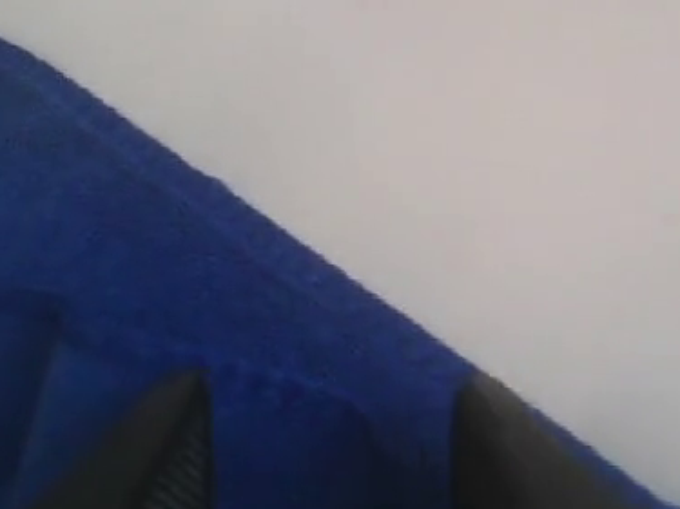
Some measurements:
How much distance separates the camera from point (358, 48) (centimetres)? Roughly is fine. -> ~17 cm
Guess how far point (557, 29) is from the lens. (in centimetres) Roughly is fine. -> ~16 cm
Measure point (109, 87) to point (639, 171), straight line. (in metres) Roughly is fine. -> ~0.11 m
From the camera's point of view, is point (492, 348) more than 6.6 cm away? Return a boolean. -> true
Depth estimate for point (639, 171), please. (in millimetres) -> ~145 mm
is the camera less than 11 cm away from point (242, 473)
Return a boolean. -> false
